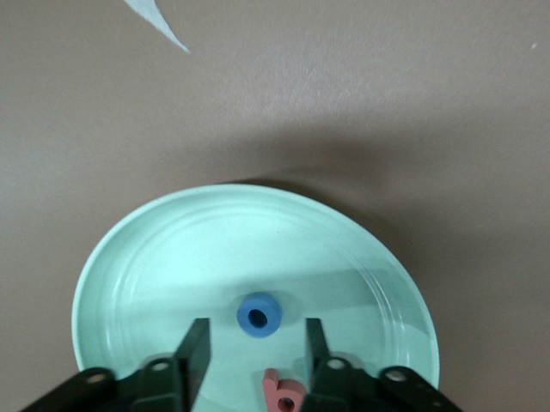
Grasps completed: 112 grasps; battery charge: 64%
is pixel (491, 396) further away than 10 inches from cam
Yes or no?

No

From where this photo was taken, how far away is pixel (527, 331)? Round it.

7 inches

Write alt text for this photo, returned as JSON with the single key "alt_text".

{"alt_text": "A pale green plate holding a blue ring-shaped piece and a pink piece shaped like a letter h, seen past two black gripper fingers."}

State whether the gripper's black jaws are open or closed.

Open

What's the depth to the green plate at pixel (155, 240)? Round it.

7 inches

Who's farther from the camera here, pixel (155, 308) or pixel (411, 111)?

Pixel (155, 308)

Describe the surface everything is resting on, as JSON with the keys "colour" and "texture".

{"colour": "brownish grey", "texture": "smooth"}

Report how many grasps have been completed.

112 grasps

